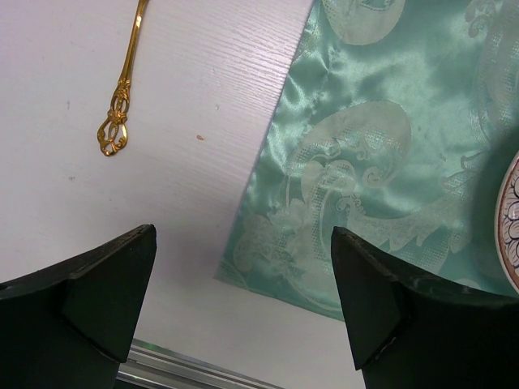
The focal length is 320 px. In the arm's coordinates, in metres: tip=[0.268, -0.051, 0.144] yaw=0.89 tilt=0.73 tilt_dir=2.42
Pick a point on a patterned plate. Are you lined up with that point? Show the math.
Patterned plate: pixel (507, 210)
Where the gripper would land if lowered vertically: (242, 193)
Gap right in the image ≈ 0.225 m
Gap up in the image ≈ -0.012 m
Image right, in the arm's axes = (cos(yaw), sin(yaw)) = (cos(0.89), sin(0.89)) = (0.629, 0.777)
Image up, in the arm's axes = (-sin(yaw), cos(yaw)) = (-0.777, 0.629)
Move = gap right × image right + gap up × image up = 0.225 × (0.629, 0.777) + (-0.012) × (-0.777, 0.629) = (0.151, 0.167) m
Target = tip + move = (0.268, -0.051) + (0.151, 0.167) = (0.419, 0.116) m
Distance to move = √(0.151² + 0.167²) = 0.225 m
Lined up (within 0.02 m)? 0.225 ≥ 0.02, so no
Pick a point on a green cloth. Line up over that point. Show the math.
Green cloth: pixel (397, 109)
Where the gripper would land if lowered vertically: (242, 193)
Gap right in the image ≈ 0.128 m
Gap up in the image ≈ 0.070 m
Image right, in the arm's axes = (cos(yaw), sin(yaw)) = (cos(0.89), sin(0.89)) = (0.629, 0.777)
Image up, in the arm's axes = (-sin(yaw), cos(yaw)) = (-0.777, 0.629)
Move = gap right × image right + gap up × image up = 0.128 × (0.629, 0.777) + 0.070 × (-0.777, 0.629) = (0.026, 0.143) m
Target = tip + move = (0.268, -0.051) + (0.026, 0.143) = (0.294, 0.092) m
Distance to move = √(0.026² + 0.143²) = 0.145 m
Lined up already (within 0.02 m)? 0.145 ≥ 0.02, so no
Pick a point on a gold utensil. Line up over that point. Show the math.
Gold utensil: pixel (110, 141)
Where the gripper would land if lowered vertically: (242, 193)
Gap right in the image ≈ -0.114 m
Gap up in the image ≈ 0.045 m
Image right, in the arm's axes = (cos(yaw), sin(yaw)) = (cos(0.89), sin(0.89)) = (0.629, 0.777)
Image up, in the arm's axes = (-sin(yaw), cos(yaw)) = (-0.777, 0.629)
Move = gap right × image right + gap up × image up = -0.114 × (0.629, 0.777) + 0.045 × (-0.777, 0.629) = (-0.107, -0.060) m
Target = tip + move = (0.268, -0.051) + (-0.107, -0.060) = (0.161, -0.111) m
Distance to move = √((-0.107)² + (-0.060)²) = 0.123 m
Lined up already (within 0.02 m)? 0.123 ≥ 0.02, so no
